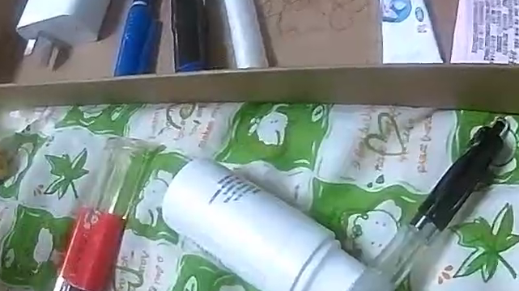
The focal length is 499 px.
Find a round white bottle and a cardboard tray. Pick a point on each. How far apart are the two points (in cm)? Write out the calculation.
Round white bottle: pixel (251, 233), depth ≈ 15.9 cm
Cardboard tray: pixel (267, 96), depth ≈ 18.9 cm
Offset across the image ≈ 5.1 cm
Depth offset = 18.9 - 15.9 = 3.0 cm
Total distance = √(offset across the image² + depth offset²) = √(5.1² + 3.0²) = 5.9 cm
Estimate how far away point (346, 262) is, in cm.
14.9
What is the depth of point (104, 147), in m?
0.23
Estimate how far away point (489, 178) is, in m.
0.15
